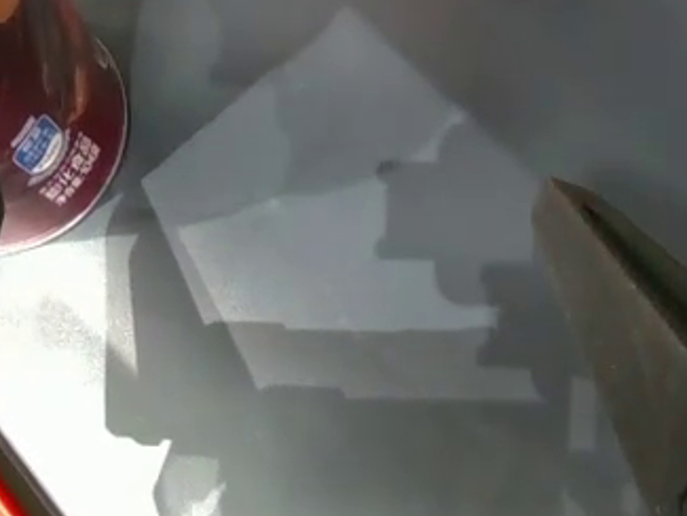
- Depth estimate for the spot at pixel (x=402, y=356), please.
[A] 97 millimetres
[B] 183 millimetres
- [B]
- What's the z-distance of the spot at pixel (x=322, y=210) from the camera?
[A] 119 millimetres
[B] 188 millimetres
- [B]
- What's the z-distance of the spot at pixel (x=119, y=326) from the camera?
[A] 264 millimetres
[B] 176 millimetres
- [B]
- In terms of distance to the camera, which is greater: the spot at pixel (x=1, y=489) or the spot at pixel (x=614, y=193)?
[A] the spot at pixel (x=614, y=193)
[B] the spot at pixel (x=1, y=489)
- [A]
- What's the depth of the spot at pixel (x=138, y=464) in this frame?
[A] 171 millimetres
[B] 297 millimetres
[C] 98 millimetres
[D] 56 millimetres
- [A]
